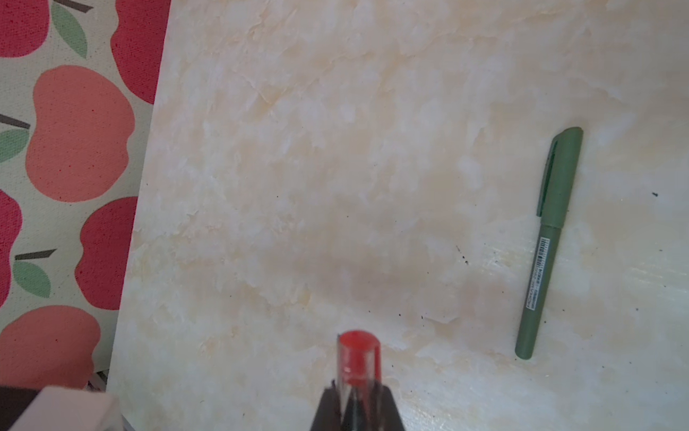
[INFO] farthest of the point at 115,84 and the point at 596,128: point at 115,84
[INFO] Euclidean distance the point at 19,295 to the point at 472,389 (m): 0.62
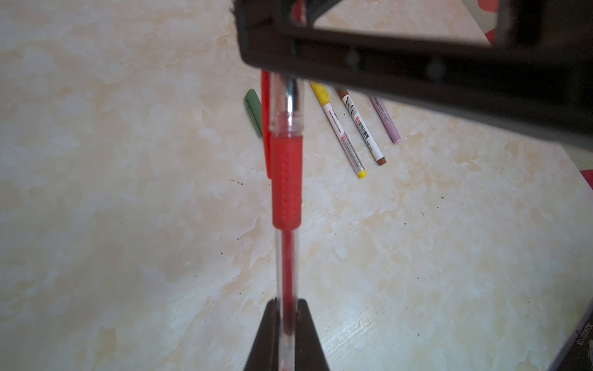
[INFO] farthest of the point at 496,287 and the point at 135,337: point at 496,287
[INFO] Euclidean distance the point at 135,337 to the point at 496,287 (m): 0.41
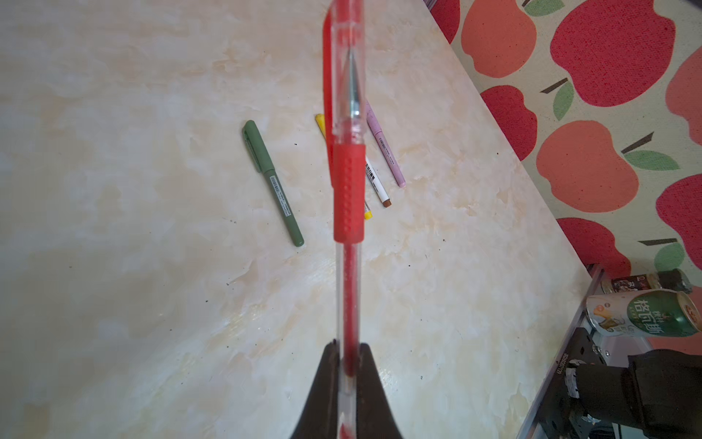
[INFO] farthest of the point at 543,26 and the point at 258,104: point at 543,26
[INFO] Euclidean distance the point at 543,26 to the point at 385,67 (m): 0.36
